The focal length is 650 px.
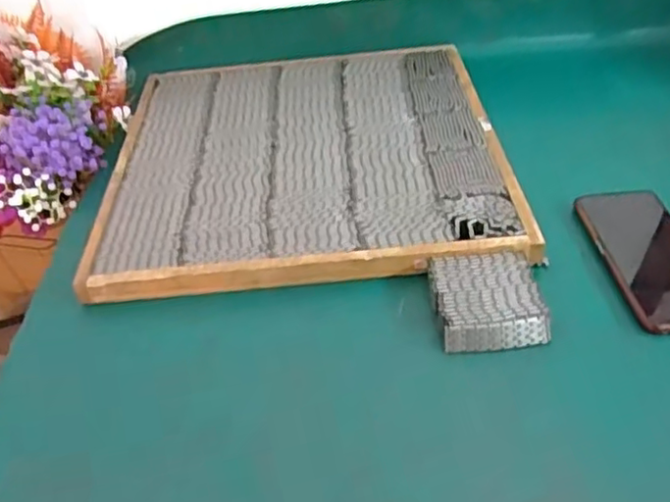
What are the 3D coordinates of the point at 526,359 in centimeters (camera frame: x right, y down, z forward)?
(14.5, 8.2, 49.5)

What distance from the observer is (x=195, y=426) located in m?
0.486

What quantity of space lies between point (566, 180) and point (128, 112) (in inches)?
19.54

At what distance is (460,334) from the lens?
491 millimetres

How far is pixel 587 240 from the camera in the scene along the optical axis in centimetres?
58.1

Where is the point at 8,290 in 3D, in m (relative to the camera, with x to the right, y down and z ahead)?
(-0.456, 0.055, 0.889)

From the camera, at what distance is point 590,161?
693 mm

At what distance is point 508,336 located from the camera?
493mm

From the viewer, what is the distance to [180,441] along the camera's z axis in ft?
1.566

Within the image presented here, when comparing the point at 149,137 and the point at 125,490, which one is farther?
the point at 149,137

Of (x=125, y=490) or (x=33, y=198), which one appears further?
(x=33, y=198)

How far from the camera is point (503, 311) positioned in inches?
19.57

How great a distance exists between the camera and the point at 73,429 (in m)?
0.474

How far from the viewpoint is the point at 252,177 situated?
2.112 ft

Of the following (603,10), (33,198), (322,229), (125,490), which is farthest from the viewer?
(603,10)

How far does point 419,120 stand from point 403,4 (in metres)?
0.217

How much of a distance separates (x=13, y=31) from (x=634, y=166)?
0.695 m

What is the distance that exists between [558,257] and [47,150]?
0.526m

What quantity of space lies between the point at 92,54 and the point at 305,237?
44.6 cm

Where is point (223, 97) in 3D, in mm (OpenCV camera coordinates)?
(-134, -184, 769)

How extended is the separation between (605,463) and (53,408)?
39.9 centimetres

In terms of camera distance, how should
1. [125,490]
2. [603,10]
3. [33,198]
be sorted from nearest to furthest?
[125,490] → [33,198] → [603,10]

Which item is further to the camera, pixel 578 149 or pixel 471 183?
pixel 578 149
